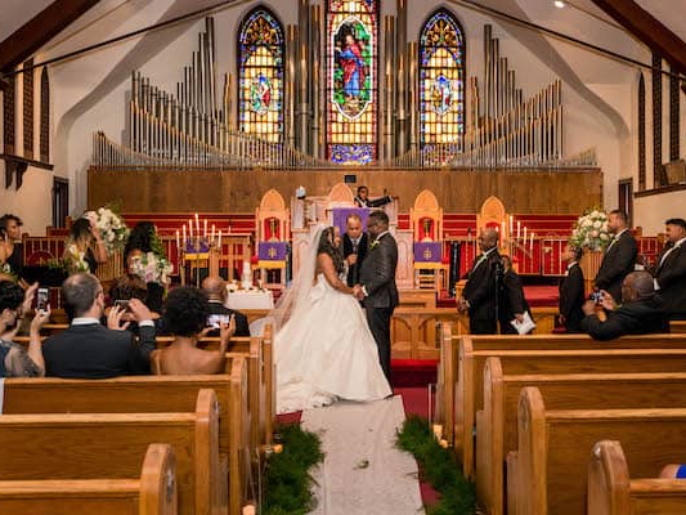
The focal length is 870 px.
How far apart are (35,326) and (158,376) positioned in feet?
2.18

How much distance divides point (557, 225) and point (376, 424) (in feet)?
33.8

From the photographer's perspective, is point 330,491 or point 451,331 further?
point 451,331

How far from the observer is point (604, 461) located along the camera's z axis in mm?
2007

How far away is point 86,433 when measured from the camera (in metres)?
2.68

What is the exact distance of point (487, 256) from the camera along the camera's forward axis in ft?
21.0

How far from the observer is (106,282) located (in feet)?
31.9

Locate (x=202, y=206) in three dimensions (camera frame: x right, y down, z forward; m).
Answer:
(-2.49, -0.90, 15.39)

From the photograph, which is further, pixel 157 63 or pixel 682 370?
pixel 157 63

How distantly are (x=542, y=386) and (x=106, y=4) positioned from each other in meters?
10.4

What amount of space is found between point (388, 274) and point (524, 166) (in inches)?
373

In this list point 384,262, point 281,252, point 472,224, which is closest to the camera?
point 384,262

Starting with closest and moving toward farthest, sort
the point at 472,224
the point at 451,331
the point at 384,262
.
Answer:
the point at 451,331
the point at 384,262
the point at 472,224

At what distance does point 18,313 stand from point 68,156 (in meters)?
12.5

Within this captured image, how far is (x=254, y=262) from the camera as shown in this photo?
12.4 metres

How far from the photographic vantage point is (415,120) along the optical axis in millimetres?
16337

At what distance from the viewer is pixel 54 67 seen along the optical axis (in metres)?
14.0

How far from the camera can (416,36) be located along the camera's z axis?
16.8 m

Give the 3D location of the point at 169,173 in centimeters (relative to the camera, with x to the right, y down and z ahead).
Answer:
(-308, -149, 1539)

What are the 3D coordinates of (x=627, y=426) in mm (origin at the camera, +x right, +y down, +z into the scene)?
(918, 546, 2796)

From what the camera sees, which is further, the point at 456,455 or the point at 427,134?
the point at 427,134

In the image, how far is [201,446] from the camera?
2.70m

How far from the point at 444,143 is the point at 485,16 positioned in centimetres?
268
